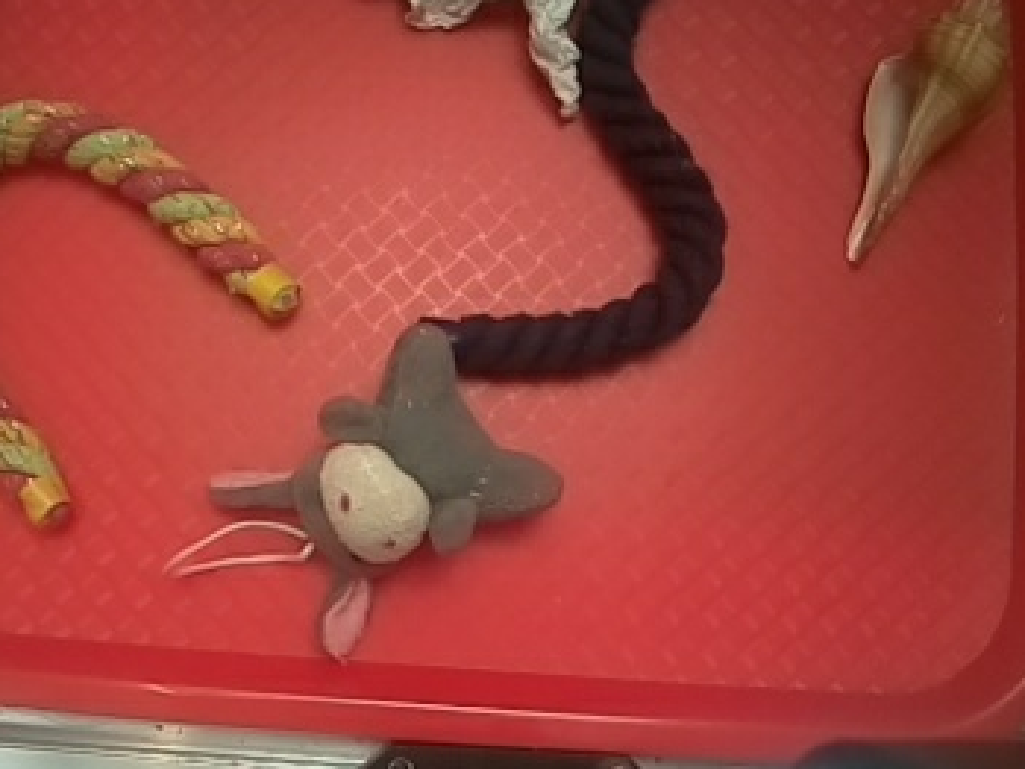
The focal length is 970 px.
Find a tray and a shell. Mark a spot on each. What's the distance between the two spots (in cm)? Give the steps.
Tray: at (891, 550), depth ≈ 28.2 cm
Shell: at (920, 115), depth ≈ 27.0 cm
Offset across the image ≈ 12.6 cm
Depth offset = 28.2 - 27.0 = 1.2 cm
Total distance = √(offset across the image² + depth offset²) = √(12.6² + 1.2²) = 12.7 cm
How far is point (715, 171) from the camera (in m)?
0.29
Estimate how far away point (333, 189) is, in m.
0.29
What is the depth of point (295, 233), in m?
0.29
